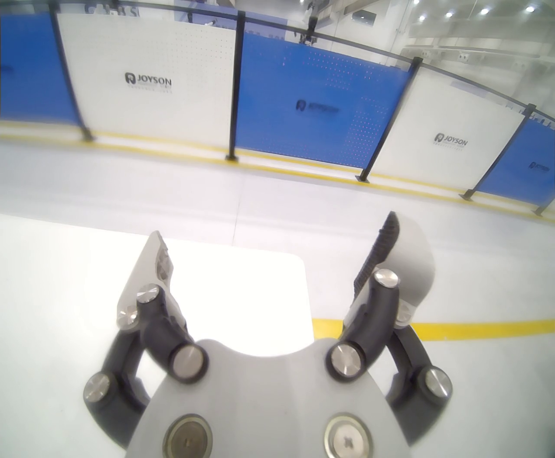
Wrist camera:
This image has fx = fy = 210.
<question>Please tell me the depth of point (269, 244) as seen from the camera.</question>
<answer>~134.0 cm</answer>
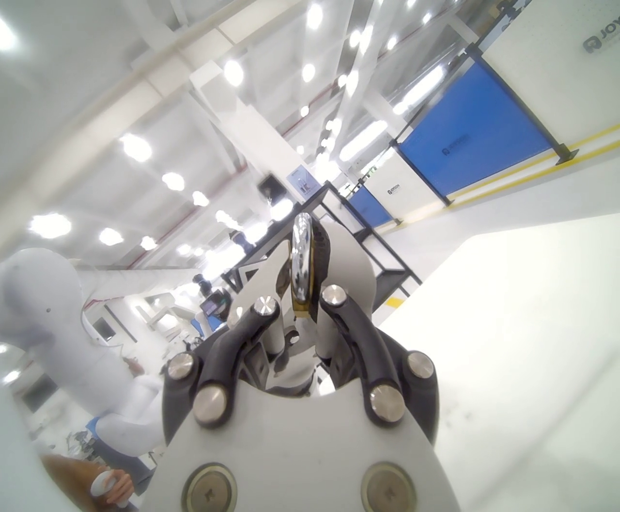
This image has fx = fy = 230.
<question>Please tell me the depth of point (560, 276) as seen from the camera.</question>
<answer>~31.9 cm</answer>
